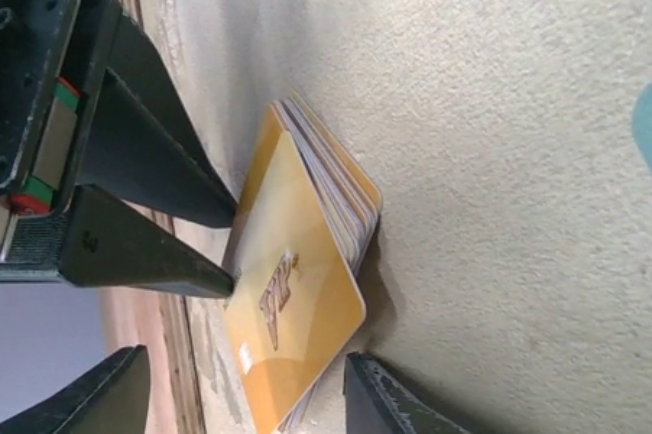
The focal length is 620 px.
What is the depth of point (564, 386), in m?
0.097
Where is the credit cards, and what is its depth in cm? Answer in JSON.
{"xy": [299, 277], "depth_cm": 15.8}
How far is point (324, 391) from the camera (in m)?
0.173
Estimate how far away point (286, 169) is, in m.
0.158
